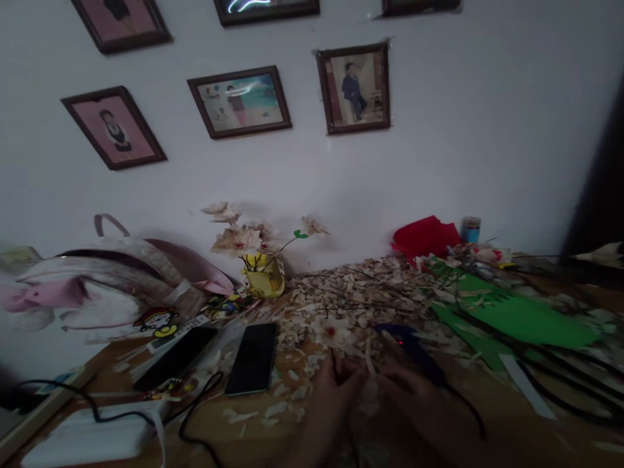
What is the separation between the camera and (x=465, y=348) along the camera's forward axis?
352 mm

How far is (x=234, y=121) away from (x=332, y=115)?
0.760 ft

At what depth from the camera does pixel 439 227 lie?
0.607 metres

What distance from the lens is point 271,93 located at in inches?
18.04

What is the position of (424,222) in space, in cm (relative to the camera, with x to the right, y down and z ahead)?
(34.1, -4.5, 60.2)

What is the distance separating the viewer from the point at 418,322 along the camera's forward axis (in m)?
0.418

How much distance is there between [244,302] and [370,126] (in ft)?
2.203

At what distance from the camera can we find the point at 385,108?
18.31 inches

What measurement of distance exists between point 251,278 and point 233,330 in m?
0.160

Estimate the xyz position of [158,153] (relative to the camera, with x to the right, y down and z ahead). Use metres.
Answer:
(-0.389, -0.274, 0.528)

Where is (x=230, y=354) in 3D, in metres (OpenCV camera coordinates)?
(-0.161, 0.318, 0.413)

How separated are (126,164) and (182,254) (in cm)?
34.9

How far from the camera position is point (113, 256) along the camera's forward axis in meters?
0.545

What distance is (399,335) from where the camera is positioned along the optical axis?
13.27 inches

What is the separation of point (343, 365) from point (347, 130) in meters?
0.620

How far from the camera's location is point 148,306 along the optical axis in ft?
1.493

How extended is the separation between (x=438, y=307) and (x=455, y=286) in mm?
97

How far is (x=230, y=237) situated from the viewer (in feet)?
1.196
